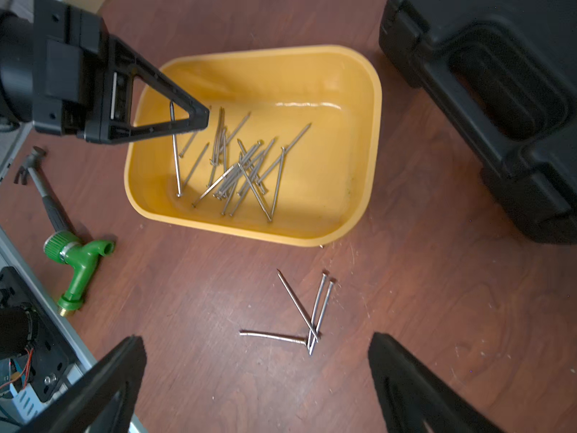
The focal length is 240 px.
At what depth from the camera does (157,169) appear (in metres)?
0.28

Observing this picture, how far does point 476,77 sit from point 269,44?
218 millimetres

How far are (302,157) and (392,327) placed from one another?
179 millimetres

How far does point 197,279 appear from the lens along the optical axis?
28.2cm

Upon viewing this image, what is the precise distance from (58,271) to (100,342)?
0.13 m

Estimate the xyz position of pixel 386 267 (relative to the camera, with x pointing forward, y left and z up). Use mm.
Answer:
(249, -92, -46)

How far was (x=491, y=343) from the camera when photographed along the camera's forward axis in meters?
0.23

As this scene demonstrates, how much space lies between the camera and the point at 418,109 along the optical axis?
0.856ft

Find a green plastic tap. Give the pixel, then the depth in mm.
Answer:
(81, 258), 291 mm

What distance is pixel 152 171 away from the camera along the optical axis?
277 mm

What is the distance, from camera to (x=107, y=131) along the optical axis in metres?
0.17

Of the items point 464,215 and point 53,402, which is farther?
point 464,215

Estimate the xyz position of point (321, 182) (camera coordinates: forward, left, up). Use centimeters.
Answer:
(26.8, -3.3, 3.5)

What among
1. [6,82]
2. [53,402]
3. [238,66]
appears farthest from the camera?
[238,66]

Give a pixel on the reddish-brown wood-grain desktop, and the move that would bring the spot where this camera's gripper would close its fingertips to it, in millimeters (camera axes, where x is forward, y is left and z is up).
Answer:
(448, 300), offset (143, -152, -20)

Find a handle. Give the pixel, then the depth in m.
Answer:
(523, 112), 0.209 m

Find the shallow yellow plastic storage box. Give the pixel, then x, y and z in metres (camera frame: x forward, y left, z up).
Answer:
(375, 112), at (0.207, -0.069, 0.079)

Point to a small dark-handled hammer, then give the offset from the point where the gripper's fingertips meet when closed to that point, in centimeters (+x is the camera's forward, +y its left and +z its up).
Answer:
[35,175], offset (25.2, 40.2, 11.1)

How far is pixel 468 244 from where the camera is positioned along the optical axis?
0.24 metres

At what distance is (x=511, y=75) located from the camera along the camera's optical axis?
0.662ft

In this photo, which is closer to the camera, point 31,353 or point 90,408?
point 90,408

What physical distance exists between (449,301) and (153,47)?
47.6cm
